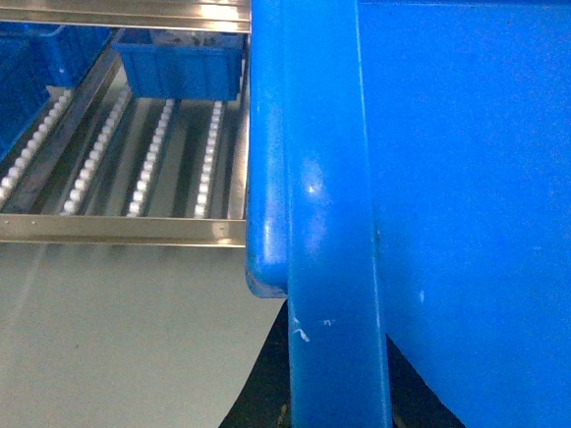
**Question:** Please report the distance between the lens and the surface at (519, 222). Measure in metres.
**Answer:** ~0.228 m.

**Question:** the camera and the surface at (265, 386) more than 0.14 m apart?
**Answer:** No.

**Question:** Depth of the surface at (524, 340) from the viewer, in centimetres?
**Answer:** ~20.7 cm.

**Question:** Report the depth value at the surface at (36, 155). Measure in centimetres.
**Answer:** ~97.6 cm.

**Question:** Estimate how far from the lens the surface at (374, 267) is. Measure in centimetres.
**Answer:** ~6.5 cm.

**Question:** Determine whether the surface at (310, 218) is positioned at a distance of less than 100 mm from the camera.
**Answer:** Yes.

